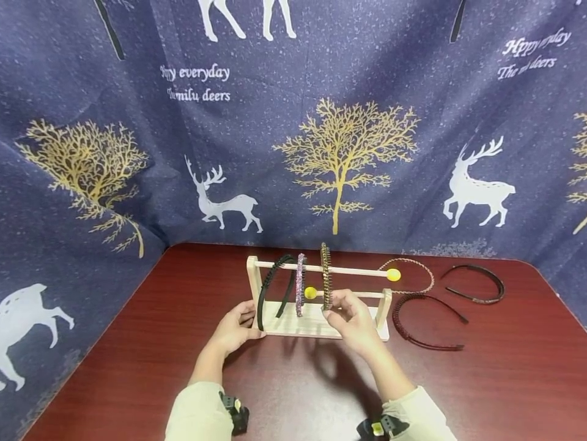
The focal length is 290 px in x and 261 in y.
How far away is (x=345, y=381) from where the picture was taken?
0.501 m

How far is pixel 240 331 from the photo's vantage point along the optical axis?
534 millimetres

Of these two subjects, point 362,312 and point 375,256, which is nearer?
point 362,312

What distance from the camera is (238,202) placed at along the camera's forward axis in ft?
2.315

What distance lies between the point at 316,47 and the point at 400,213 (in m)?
0.414

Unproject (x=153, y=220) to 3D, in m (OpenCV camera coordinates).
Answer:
(-0.360, 0.001, 0.767)

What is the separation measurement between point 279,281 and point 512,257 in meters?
0.625

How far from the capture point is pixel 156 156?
67.5 cm

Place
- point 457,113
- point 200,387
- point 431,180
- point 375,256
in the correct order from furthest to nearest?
point 375,256 > point 431,180 > point 457,113 > point 200,387

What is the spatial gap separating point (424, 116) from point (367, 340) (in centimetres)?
46.0

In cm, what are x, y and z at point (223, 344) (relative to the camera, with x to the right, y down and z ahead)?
(-11.9, 23.8, 50.3)

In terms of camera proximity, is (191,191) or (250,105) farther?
(191,191)

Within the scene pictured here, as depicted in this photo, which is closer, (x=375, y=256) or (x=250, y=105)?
(x=250, y=105)

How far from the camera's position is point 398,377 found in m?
0.401

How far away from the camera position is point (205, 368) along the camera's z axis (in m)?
0.465

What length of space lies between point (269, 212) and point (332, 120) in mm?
297

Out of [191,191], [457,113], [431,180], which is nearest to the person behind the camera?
[457,113]

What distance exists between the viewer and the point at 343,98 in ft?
1.623

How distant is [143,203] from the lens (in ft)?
2.366

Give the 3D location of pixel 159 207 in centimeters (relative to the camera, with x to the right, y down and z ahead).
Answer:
(-33.2, -3.7, 74.3)

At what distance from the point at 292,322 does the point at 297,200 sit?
0.306 meters

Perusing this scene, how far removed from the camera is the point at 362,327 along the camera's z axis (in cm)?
43.7

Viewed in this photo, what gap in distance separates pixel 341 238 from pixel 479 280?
0.356m
